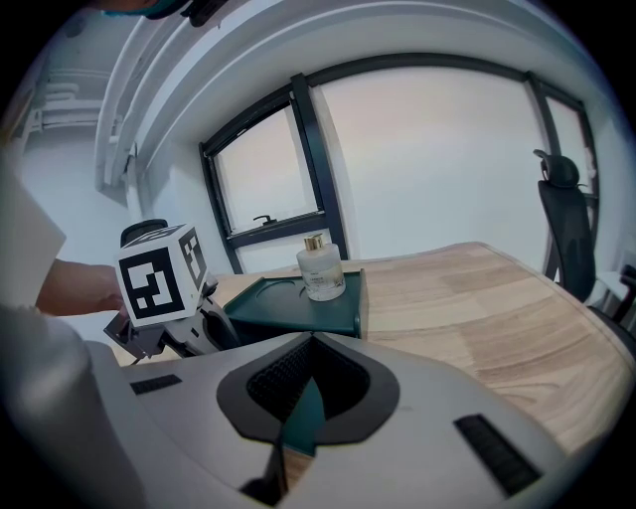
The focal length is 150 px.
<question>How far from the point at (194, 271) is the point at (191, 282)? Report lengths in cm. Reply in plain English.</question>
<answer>Around 1.5 cm.</answer>
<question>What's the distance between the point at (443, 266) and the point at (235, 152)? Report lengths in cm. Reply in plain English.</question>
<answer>The distance is about 130.9 cm.</answer>
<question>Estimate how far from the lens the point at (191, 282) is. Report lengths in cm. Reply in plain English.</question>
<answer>About 10.4 cm.</answer>
